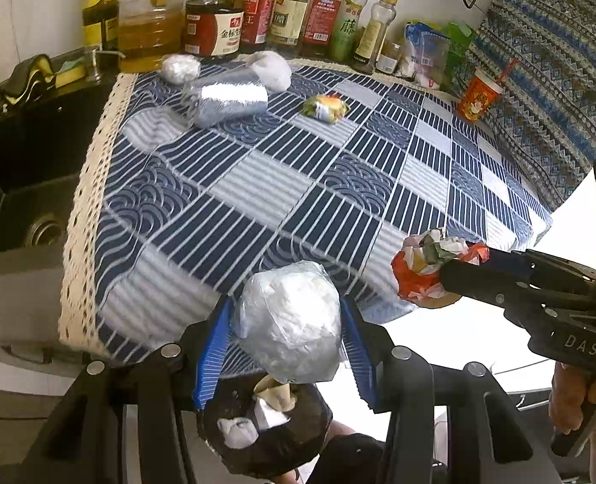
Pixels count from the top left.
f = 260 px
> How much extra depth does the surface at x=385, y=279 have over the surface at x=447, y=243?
About 0.085 m
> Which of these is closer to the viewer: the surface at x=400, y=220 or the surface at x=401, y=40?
The surface at x=400, y=220
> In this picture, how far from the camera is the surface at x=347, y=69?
About 0.453 m
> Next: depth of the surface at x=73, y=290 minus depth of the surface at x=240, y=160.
About -0.106 m
